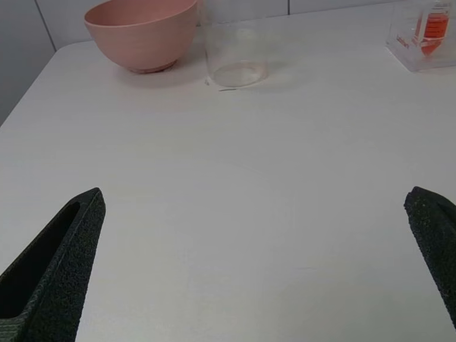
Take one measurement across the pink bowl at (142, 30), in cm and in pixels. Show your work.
Real span ≈ 12.4 cm
Edges: (92, 36), (193, 36)
Apparent span = 193 - 92 = 101 px
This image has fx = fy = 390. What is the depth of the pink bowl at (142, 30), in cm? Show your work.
Depth = focal length × real span / apparent span = 390 × 12.4 / 101 = 47.9 cm
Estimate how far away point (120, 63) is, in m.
0.496
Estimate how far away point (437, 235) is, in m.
0.103
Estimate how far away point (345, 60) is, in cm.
46.5
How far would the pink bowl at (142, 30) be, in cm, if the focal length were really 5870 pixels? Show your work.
Depth = focal length × real span / apparent span = 5870 × 12.4 / 101 = 720.7 cm
